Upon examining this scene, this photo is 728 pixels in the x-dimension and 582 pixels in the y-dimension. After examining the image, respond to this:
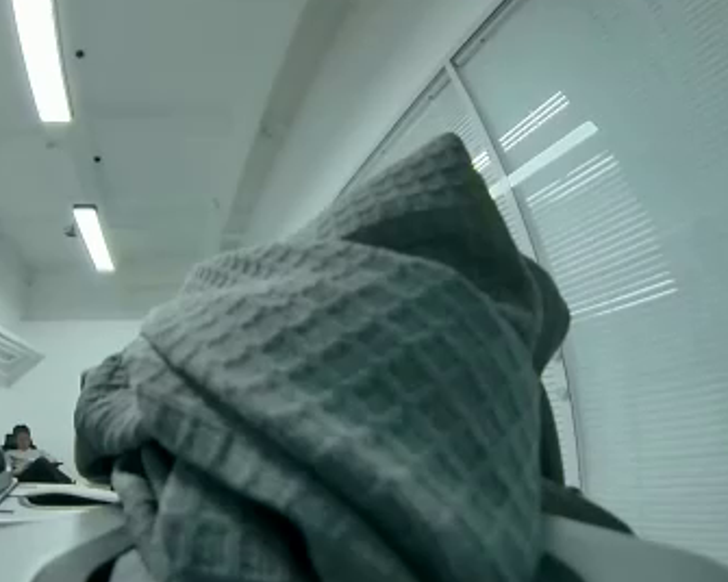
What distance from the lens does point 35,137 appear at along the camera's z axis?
1.680 meters

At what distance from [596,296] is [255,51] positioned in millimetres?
2355

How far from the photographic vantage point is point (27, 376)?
254.9 cm

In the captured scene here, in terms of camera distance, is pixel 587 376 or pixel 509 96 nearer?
pixel 587 376

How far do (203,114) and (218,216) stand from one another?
4.366 feet

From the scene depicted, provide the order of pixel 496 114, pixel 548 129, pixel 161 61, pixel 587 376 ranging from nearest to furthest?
pixel 587 376 → pixel 548 129 → pixel 496 114 → pixel 161 61

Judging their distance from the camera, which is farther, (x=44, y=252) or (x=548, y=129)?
(x=44, y=252)

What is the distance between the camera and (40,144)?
174.6cm

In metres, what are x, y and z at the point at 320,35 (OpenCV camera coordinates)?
(-0.226, -1.800, 2.028)

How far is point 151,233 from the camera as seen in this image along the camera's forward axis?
3378mm

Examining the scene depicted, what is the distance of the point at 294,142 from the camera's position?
8.784 ft

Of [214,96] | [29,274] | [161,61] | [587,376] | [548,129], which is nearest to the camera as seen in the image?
[587,376]

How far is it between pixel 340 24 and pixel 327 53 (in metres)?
0.238

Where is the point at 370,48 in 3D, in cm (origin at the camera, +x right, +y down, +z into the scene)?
(9.0, -140.8, 173.6)

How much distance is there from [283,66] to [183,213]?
6.461ft

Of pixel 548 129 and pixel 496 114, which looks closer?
pixel 548 129

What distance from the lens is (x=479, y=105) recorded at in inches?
46.11

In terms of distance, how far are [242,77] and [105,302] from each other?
328.1cm

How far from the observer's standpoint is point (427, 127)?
141.0 centimetres

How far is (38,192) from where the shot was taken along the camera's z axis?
2100 mm

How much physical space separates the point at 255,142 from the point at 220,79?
0.752 metres

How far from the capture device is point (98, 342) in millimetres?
3210

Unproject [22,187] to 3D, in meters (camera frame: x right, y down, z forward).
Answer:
(-3.031, -1.078, 1.979)
